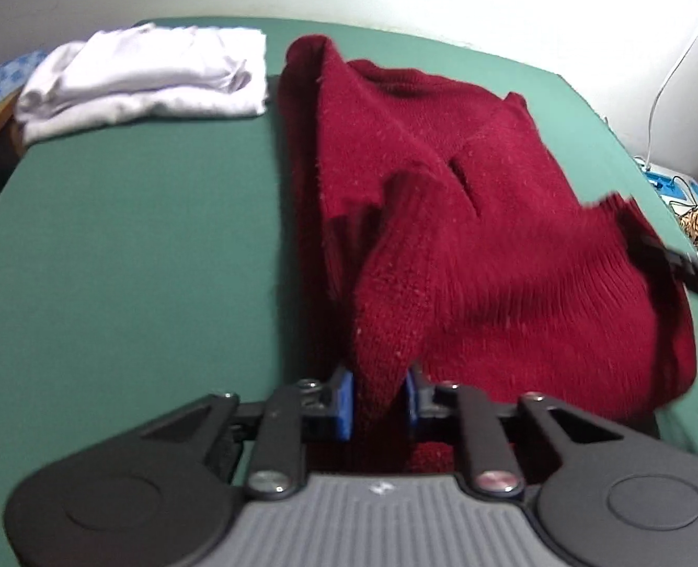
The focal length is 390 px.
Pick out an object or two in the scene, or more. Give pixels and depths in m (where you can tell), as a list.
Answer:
- folded white garment (144, 77): 0.290 m
- dark red knitted sweater (479, 218)
- green table (128, 250): 0.225 m

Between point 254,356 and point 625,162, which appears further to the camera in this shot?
point 625,162

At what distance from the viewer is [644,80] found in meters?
0.613

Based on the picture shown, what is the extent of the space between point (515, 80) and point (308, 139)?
43.8 cm

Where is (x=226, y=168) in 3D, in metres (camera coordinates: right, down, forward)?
(-0.096, -0.088, 0.283)

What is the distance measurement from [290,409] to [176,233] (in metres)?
0.192

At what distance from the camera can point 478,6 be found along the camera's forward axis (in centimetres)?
51.8

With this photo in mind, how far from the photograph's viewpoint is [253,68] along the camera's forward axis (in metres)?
0.330

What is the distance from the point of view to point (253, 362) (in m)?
0.200

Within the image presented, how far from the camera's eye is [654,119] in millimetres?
702

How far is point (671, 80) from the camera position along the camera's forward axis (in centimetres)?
60.0

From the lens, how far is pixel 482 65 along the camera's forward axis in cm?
53.7

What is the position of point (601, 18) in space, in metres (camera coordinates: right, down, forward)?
(0.478, -0.520, 0.508)

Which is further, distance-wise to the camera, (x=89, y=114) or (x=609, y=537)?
(x=89, y=114)

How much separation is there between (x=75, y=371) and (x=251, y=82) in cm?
28.7

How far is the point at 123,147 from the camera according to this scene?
279 mm

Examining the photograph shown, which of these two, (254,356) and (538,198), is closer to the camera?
(254,356)

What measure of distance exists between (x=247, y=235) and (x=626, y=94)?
2.957 ft
